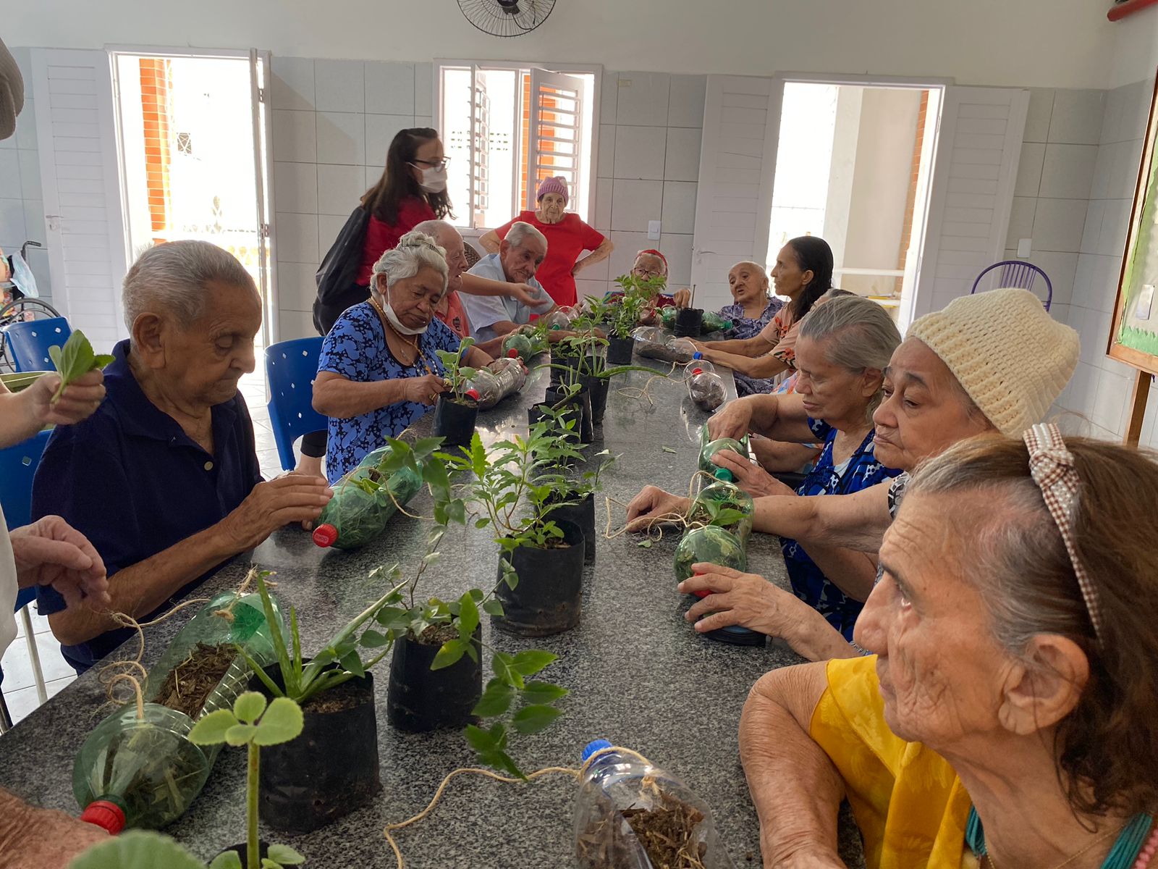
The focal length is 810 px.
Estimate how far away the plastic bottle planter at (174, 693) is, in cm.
73.6
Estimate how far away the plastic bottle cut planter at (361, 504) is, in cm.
135.4
